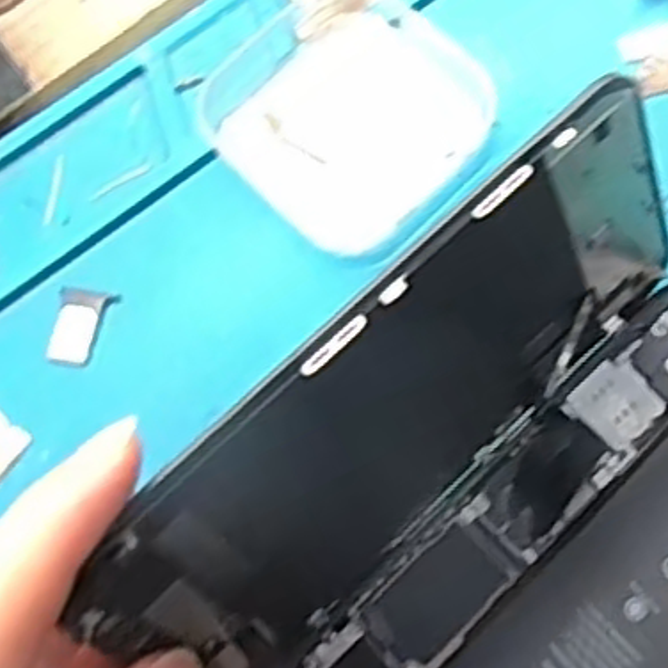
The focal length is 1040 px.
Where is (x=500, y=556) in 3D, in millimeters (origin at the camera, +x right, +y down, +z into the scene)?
(38, 50, 233)

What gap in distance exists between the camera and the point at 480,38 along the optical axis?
27.8 centimetres

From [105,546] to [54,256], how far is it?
4.75 inches

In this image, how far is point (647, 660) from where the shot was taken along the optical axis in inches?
8.73

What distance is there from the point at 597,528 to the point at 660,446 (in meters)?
0.024

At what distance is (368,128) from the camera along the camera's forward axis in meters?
0.275

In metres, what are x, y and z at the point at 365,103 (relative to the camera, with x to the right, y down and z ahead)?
(0.009, -0.062, 0.277)

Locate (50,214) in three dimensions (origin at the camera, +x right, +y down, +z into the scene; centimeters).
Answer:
(-7.5, -3.3, 28.4)

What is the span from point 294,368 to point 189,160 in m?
0.111

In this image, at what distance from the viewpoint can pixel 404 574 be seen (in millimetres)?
237

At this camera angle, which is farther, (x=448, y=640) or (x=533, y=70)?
(x=533, y=70)

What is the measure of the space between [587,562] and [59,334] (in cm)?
14.0

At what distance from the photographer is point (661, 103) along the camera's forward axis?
26.7 cm

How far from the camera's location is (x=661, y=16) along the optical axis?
10.83 inches

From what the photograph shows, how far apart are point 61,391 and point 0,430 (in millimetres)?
17

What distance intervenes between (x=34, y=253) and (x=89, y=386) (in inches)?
1.65

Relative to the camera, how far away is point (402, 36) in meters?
0.278

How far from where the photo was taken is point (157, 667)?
0.198m

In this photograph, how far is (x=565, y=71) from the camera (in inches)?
10.77
